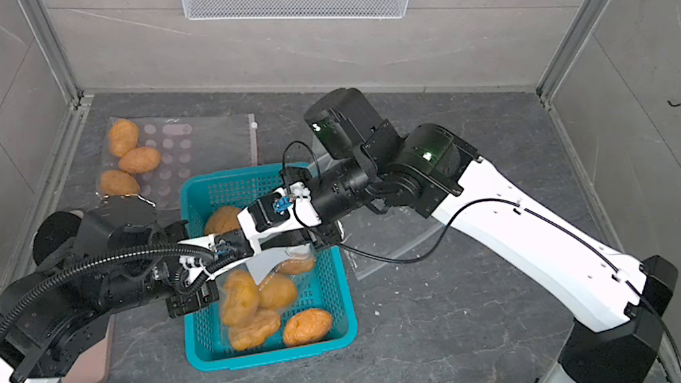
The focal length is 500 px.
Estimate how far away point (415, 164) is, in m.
0.47
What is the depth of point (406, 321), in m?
0.88
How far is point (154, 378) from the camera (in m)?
0.82
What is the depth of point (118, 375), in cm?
82.3
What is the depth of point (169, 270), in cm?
53.3
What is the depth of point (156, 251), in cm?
54.9
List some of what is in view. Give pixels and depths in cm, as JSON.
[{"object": "clear pink-print zipper bag", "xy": [148, 159], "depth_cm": 104.5}, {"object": "wrinkled brown potato", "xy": [124, 133], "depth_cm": 108.5}, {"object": "wrinkled orange potato bottom", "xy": [308, 326], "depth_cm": 80.9}]
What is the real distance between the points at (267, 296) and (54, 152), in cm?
66.4
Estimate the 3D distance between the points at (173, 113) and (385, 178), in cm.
80.7
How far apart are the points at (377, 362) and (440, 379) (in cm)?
10.4
